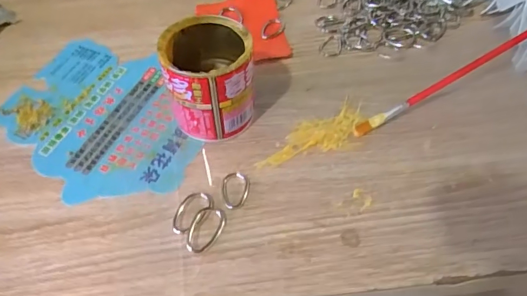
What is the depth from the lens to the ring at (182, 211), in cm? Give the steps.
Edge pixels: (172, 230), (211, 195)
Real size parallel to the image plane ≈ 3.5 cm
Size in pixels = √((211 − 172)² + (230 − 195)²) = 52 px
Focal length ≈ 430 px
Depth = focal length × real size / size in pixels = 430 × 3.5 / 52 = 28.9 cm
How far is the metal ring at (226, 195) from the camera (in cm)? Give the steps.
Edge pixels: (235, 172), (235, 208)
Real size parallel to the image plane ≈ 2.6 cm
Size in pixels = 208 − 172 = 36 px
Depth = focal length × real size / size in pixels = 430 × 2.6 / 36 = 31.1 cm
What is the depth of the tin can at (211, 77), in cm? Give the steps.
Edge pixels: (205, 15), (205, 141)
Real size parallel to the image plane ≈ 9.3 cm
Size in pixels = 141 − 15 = 126 px
Depth = focal length × real size / size in pixels = 430 × 9.3 / 126 = 31.7 cm
